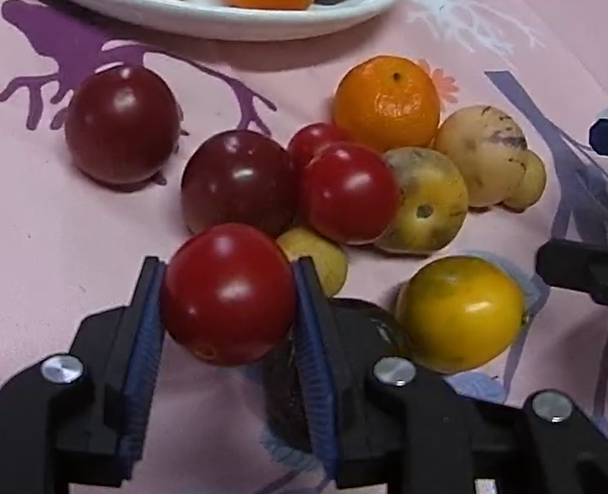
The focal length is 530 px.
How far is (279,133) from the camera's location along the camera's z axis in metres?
0.205

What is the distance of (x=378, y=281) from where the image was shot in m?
0.189

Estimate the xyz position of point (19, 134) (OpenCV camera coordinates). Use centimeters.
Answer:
(-10.4, -3.8, 17.1)

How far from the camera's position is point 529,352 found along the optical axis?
7.58 inches

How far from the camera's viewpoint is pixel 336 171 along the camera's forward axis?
15.4 centimetres

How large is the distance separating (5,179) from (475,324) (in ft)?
0.527

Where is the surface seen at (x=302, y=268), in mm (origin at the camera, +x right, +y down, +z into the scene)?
(0, 5, 117)

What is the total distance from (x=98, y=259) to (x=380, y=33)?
195 mm

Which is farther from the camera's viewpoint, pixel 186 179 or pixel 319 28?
pixel 319 28

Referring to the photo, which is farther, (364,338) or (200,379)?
(200,379)

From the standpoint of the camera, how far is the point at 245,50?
0.748 ft

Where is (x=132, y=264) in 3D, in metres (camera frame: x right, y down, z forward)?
(-0.055, 0.007, 0.164)

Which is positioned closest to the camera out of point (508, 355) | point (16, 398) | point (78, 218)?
point (16, 398)

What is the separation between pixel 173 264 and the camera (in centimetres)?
10.8

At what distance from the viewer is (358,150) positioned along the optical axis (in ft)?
0.524

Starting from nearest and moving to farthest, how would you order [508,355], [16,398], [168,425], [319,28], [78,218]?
[16,398] < [168,425] < [78,218] < [508,355] < [319,28]

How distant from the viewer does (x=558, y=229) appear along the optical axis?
23.4 cm

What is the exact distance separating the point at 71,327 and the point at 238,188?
6.6cm

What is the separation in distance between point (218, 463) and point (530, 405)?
9.4 cm

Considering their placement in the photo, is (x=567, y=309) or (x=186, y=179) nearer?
(x=186, y=179)

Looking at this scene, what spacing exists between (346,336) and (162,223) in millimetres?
99

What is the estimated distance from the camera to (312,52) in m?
0.243
